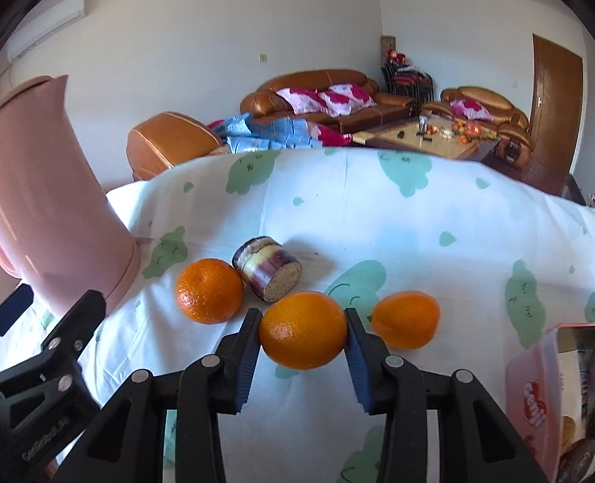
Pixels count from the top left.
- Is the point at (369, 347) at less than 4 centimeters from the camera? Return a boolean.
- False
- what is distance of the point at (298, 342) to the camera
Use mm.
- 92 millimeters.
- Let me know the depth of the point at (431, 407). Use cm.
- 5.6 centimeters.
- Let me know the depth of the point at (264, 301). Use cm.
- 17.0 centimeters.
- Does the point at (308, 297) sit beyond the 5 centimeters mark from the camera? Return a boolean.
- True
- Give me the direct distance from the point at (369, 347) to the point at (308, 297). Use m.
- 0.036 meters.
